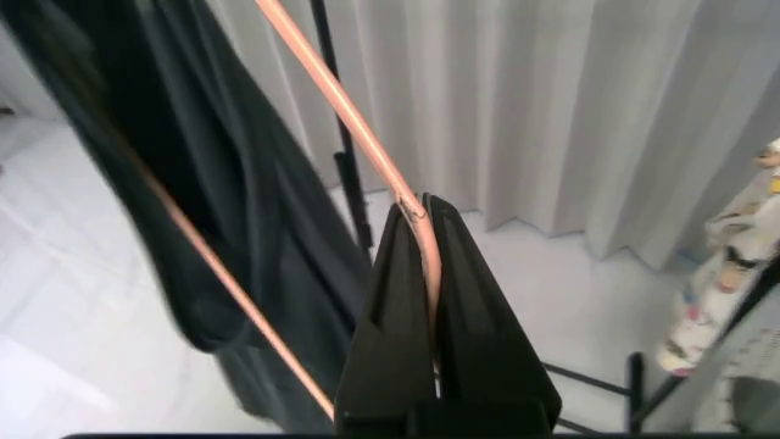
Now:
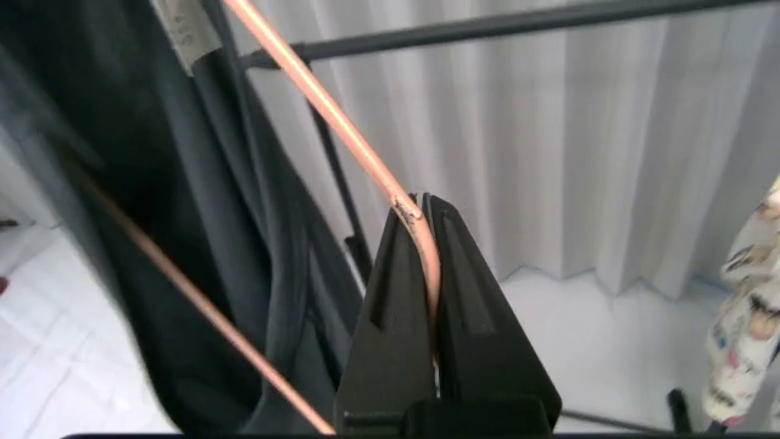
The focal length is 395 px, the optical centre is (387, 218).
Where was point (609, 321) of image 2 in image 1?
[588, 283]
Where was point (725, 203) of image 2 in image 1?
[728, 179]
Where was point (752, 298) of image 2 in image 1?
[727, 248]
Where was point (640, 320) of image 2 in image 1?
[618, 286]
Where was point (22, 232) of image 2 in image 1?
[17, 122]
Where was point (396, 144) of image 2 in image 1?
[405, 75]
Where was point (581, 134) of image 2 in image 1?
[597, 87]
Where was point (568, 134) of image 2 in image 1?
[583, 85]
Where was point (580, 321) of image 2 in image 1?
[560, 279]
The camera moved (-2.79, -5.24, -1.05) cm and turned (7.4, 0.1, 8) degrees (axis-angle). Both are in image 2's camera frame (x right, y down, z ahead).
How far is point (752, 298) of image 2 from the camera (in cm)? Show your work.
In image 1: (727, 248)
Lens distortion: too large to triangulate
Depth by eye ≈ 42.3 cm
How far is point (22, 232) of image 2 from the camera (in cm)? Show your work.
In image 1: (17, 122)
Lens distortion: small
With the camera's turn undone = (17, 122) rotated by (-7.4, -0.1, -8) degrees = (15, 226)
Parallax in x = 15 - 22 = -7 px, too small to triangulate
Depth by eye ≈ 275.4 cm
